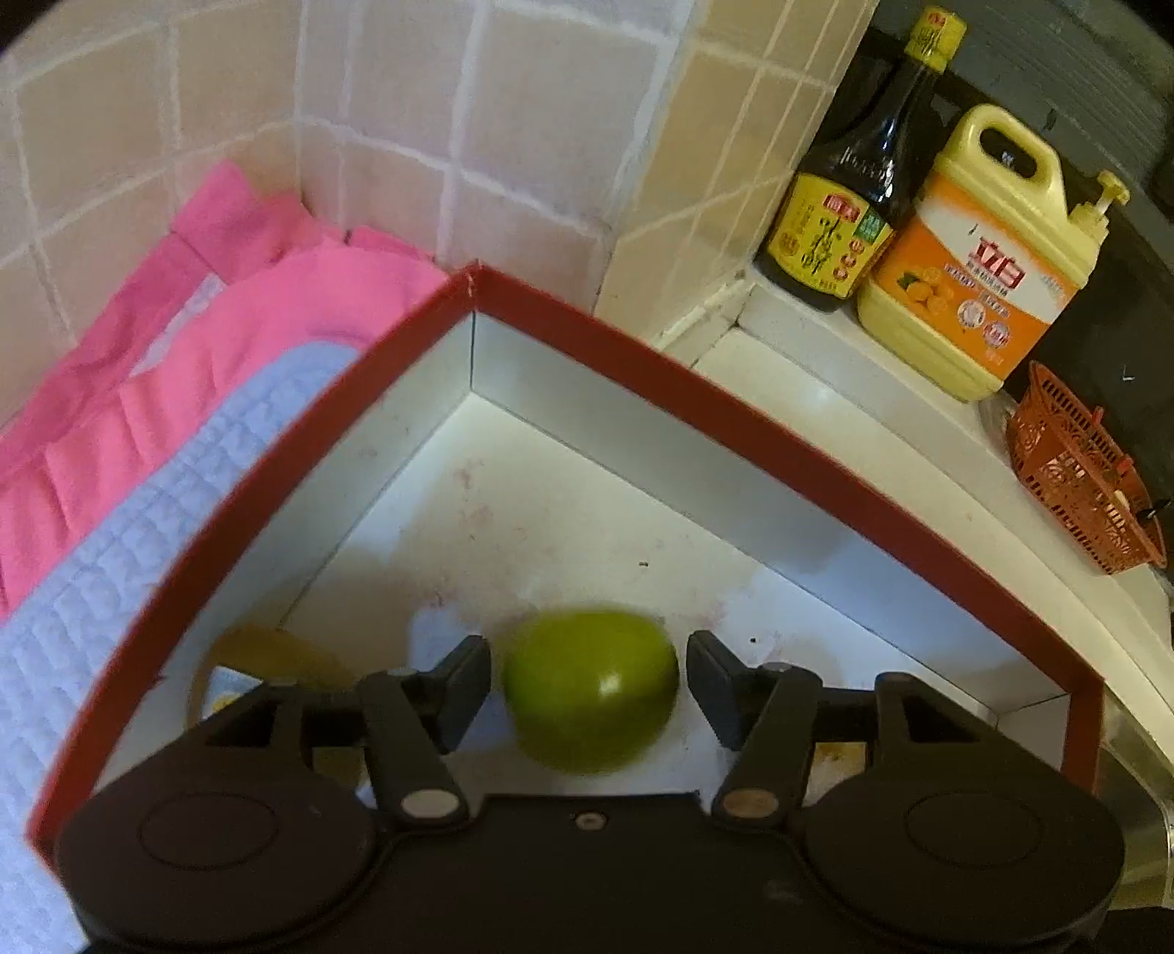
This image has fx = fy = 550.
Input: Sweeping the yellow detergent jug closer to the green fruit at (591, 687): fingers go on which side of the yellow detergent jug, left or right, in the camera view?
Output: right
Input: If a laser pointer's dot moved from the yellow detergent jug to the green fruit at (591, 687) on a screen displaying this picture, would it travel right or left?
Output: left
Input: If the gripper traveled in a straight line from the camera to each object, which trip would be longer, the green fruit at (591, 687) or the yellow detergent jug?
Output: the yellow detergent jug
